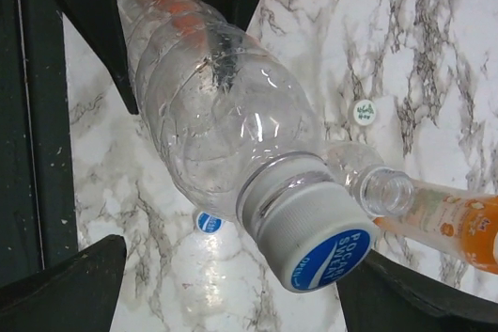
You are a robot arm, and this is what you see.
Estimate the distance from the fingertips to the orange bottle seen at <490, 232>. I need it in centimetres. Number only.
23.7
